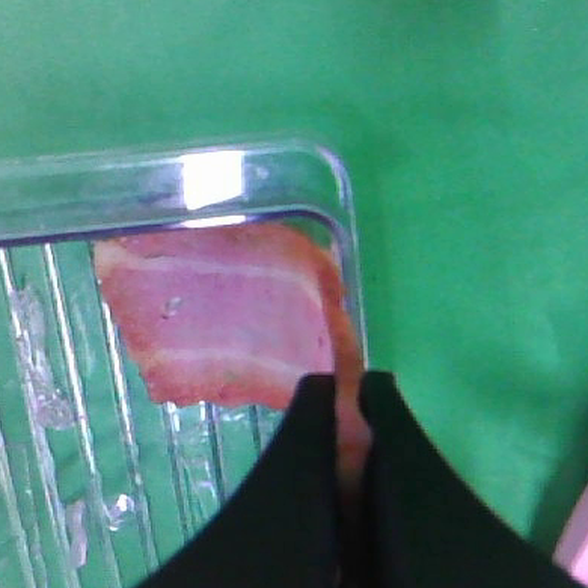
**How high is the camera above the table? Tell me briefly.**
The camera is at 17.6 cm.

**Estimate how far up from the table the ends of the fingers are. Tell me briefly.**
The drop is 6.6 cm.

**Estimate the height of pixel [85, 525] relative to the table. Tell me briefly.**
It's 0.0 cm up.

